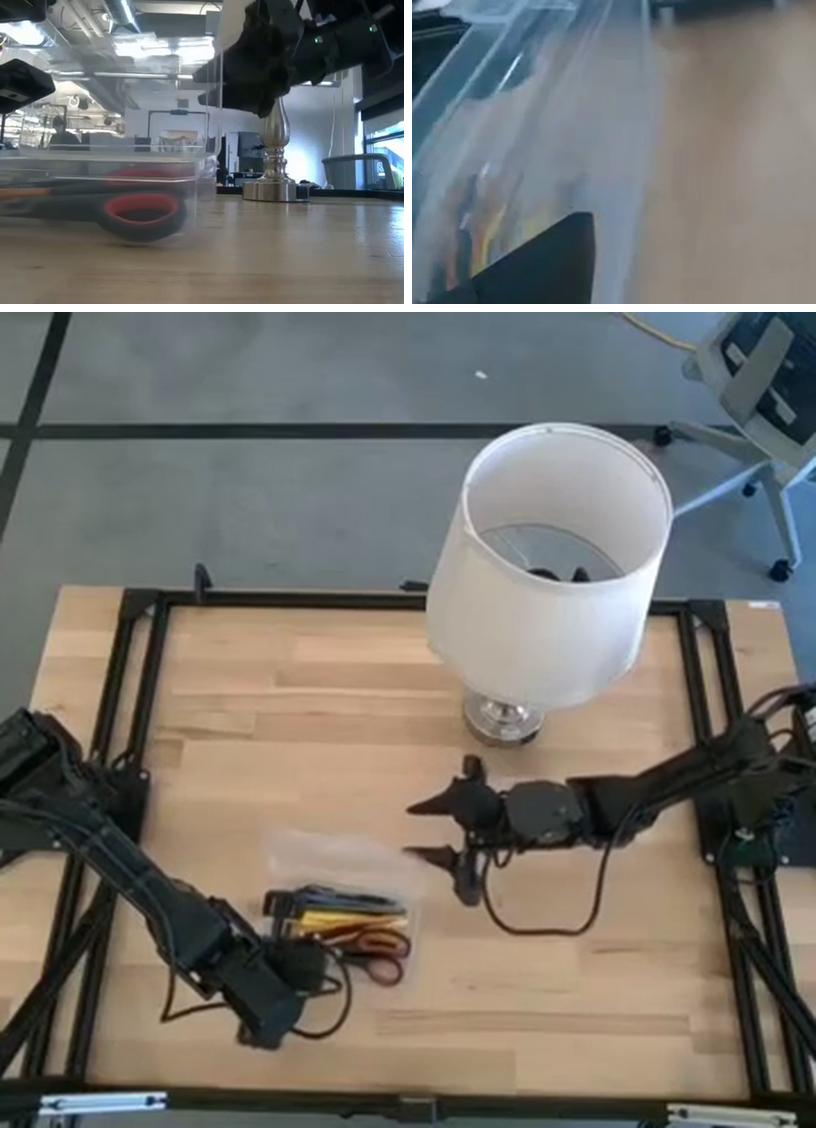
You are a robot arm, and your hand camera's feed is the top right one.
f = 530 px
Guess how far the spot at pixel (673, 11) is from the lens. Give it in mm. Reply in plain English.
It's 491 millimetres away.
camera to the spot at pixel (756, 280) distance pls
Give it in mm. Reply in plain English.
Roughly 255 millimetres.
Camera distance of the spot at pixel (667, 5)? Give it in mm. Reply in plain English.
That's 488 millimetres.
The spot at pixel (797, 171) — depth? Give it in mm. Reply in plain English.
It's roughly 307 millimetres from the lens.
